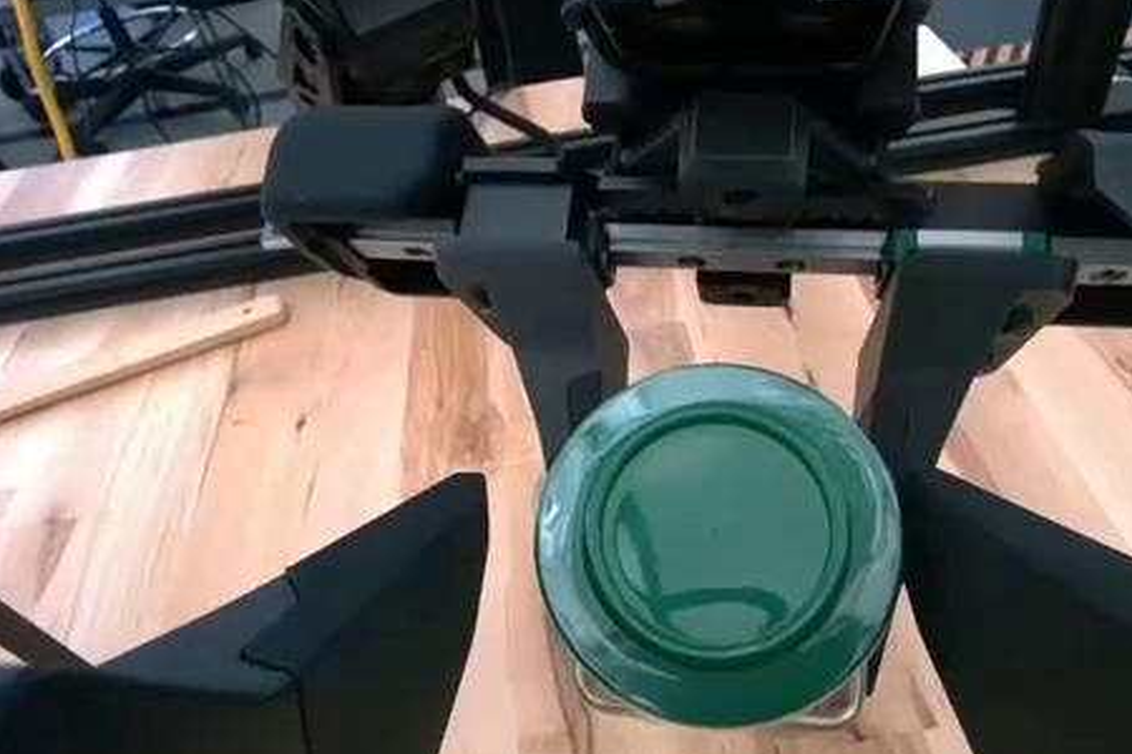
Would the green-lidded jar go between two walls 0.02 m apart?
no
